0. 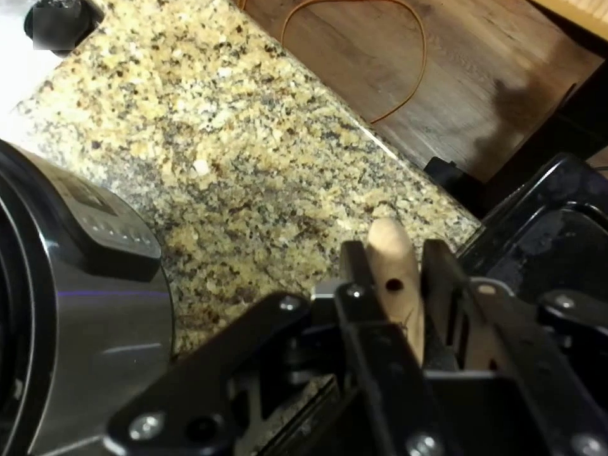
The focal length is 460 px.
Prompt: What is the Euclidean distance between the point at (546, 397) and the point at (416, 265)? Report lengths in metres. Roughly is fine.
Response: Approximately 0.09 m

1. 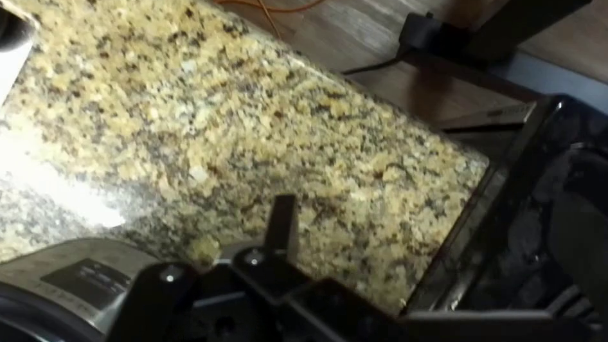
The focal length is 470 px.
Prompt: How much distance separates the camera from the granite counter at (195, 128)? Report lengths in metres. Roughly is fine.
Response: Approximately 0.41 m

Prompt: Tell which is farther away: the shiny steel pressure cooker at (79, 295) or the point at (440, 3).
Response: The point at (440, 3)

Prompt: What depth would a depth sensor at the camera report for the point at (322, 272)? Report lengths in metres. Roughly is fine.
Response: Approximately 0.41 m

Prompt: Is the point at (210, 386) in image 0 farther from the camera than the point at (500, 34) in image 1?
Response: No

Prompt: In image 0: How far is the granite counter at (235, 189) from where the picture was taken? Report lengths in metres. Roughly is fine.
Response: Approximately 0.41 m

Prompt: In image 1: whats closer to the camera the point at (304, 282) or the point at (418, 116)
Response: The point at (304, 282)

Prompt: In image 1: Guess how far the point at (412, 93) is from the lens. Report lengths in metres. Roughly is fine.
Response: Approximately 1.23 m

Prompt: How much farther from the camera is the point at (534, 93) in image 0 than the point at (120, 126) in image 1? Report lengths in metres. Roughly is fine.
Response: 0.85 m

